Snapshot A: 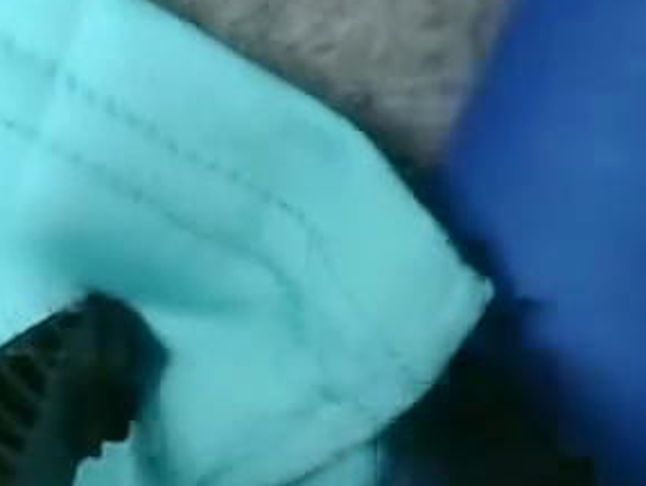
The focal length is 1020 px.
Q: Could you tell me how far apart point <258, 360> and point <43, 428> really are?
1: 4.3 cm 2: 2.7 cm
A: 2
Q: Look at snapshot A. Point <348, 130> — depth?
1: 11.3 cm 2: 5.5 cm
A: 1
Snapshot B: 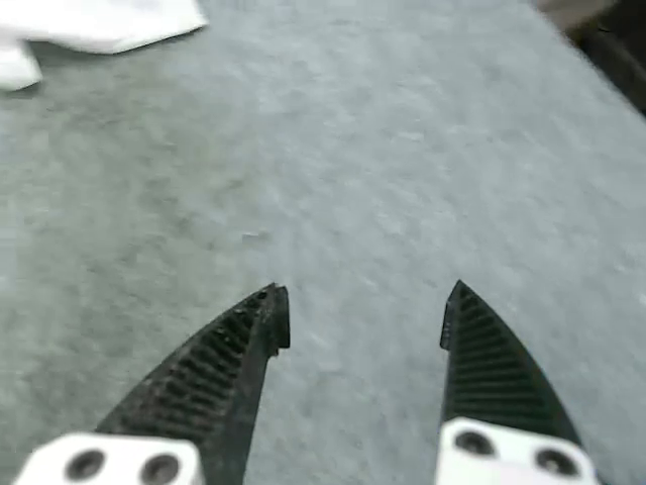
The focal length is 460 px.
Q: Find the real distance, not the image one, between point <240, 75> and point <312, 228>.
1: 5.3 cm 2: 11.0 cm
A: 2
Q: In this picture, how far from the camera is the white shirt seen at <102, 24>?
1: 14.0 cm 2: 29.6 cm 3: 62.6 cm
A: 2
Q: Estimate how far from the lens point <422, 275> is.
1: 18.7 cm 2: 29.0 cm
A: 2
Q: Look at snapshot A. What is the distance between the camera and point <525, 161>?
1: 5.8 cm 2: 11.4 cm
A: 2
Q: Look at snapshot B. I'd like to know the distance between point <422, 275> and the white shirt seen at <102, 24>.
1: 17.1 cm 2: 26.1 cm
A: 2
